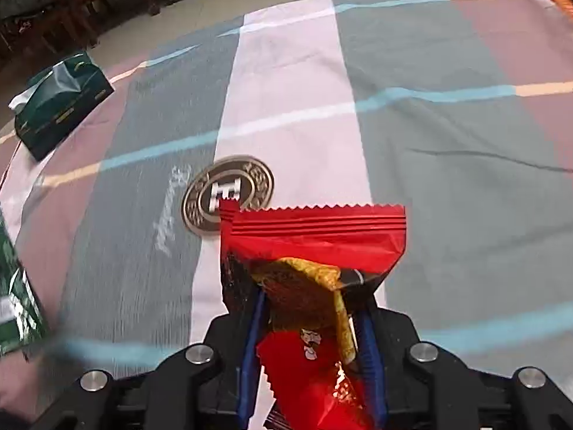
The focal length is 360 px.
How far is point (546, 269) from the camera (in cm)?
19.5
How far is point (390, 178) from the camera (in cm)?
26.5
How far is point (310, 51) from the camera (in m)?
0.392
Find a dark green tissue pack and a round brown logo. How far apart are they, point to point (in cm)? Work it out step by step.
Dark green tissue pack: at (69, 89), depth ≈ 40.8 cm
Round brown logo: at (241, 179), depth ≈ 29.8 cm
Difference in the image plane ≈ 31.4 cm
Depth difference = 40.8 − 29.8 = 11.0 cm
Distance = √(difference in the image plane² + depth difference²) = √(31.4² + 11.0²) = 33.3 cm
